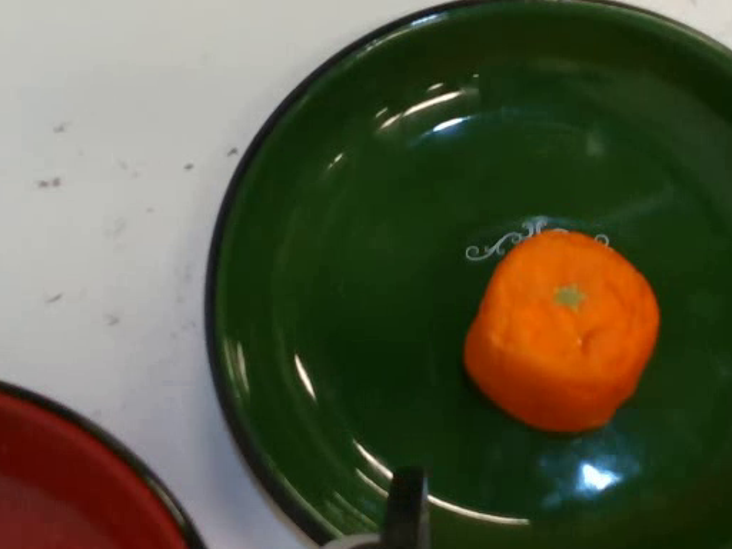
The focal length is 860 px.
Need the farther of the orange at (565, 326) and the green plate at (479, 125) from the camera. The green plate.
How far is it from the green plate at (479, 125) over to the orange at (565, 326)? The distance is about 11 cm.
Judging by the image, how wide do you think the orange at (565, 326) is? Around 6 cm across.
